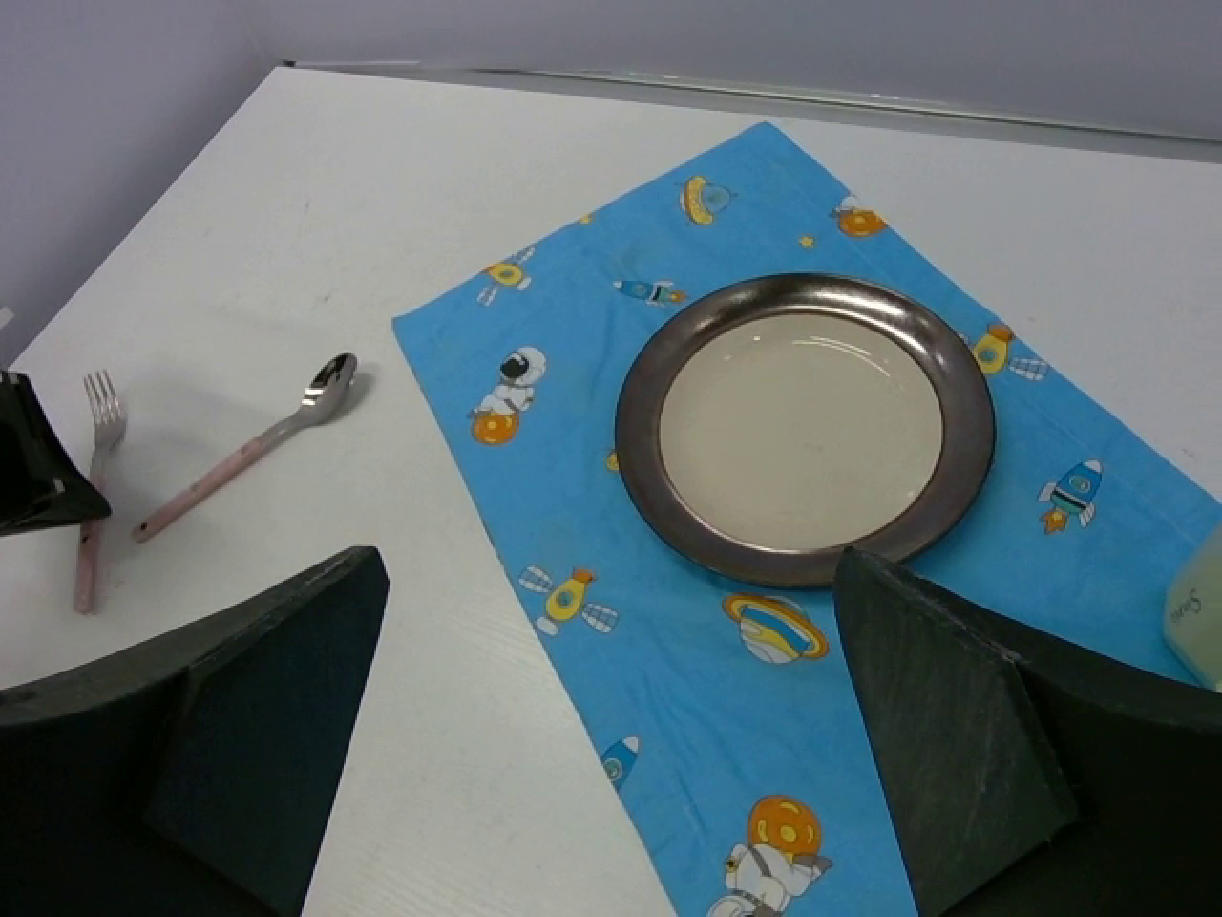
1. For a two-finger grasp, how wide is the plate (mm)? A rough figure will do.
221 mm.
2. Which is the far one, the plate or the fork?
The fork.
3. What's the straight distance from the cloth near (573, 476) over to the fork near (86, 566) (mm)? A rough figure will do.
371 mm.
